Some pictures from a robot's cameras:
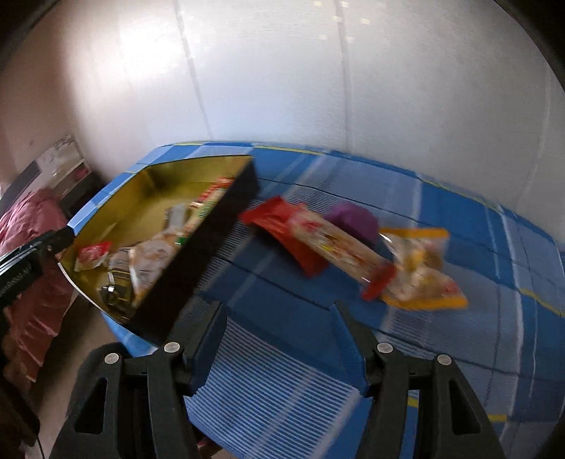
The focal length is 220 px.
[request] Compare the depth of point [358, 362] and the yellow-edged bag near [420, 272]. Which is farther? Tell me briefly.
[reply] My answer is the yellow-edged bag near [420, 272].
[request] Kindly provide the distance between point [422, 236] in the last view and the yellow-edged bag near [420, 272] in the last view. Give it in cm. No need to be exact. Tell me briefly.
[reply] Just about 5 cm.
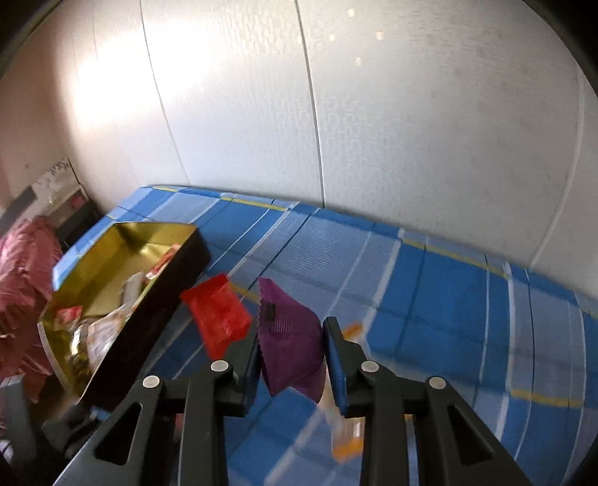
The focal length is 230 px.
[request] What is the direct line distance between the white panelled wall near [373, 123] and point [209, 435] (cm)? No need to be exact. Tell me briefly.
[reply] Estimated: 34 cm.
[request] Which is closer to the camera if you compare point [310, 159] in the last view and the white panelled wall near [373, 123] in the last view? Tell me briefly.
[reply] The white panelled wall near [373, 123] in the last view, it seems.
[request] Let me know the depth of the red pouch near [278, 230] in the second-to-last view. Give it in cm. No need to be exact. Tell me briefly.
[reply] The depth is 23 cm.
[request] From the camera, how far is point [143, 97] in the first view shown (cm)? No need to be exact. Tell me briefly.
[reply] Roughly 54 cm.
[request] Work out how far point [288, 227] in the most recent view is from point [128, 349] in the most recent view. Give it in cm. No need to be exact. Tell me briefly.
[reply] Looks like 27 cm.
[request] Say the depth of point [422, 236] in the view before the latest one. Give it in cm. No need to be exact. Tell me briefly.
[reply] The depth is 18 cm.
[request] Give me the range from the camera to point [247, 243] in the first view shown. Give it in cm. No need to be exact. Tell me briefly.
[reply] I'd say 25 cm.
